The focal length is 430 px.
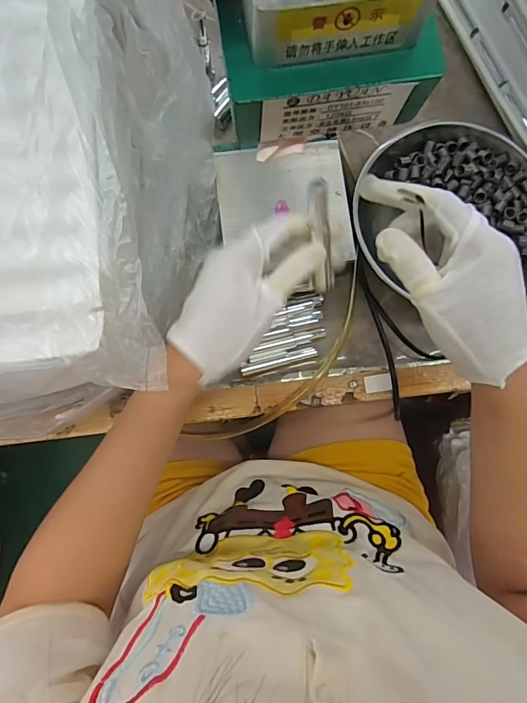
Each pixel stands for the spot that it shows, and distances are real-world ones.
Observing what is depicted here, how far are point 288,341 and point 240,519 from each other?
18.2 centimetres

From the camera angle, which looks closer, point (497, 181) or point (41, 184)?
point (41, 184)

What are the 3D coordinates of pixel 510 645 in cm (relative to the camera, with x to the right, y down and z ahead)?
(14.8, 17.6, 25.8)

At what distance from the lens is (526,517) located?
325 millimetres

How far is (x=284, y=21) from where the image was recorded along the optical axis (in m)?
0.16

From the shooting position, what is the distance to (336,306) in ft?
1.42

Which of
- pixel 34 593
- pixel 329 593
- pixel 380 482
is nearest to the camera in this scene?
pixel 329 593

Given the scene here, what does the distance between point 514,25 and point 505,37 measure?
11 millimetres

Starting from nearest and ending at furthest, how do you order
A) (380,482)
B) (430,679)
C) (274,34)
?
(274,34) < (430,679) < (380,482)

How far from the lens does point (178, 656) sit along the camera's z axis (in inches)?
9.18

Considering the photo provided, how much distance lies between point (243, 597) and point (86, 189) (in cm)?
26.8

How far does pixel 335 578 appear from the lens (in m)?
0.29

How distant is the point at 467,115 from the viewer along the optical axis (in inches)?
18.40

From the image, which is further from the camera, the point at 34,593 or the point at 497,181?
the point at 497,181

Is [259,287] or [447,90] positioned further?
[447,90]

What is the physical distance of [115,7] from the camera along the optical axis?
14.57 inches

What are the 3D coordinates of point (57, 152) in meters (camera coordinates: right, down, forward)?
(-0.117, -0.113, 0.239)

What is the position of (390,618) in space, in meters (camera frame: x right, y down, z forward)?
(0.075, 0.158, 0.255)

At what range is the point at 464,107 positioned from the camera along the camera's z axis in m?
0.47

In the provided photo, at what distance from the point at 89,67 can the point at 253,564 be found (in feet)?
1.18

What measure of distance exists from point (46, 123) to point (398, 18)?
190 mm

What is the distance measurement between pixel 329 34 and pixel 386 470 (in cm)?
44.4

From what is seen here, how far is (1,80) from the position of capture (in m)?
0.24
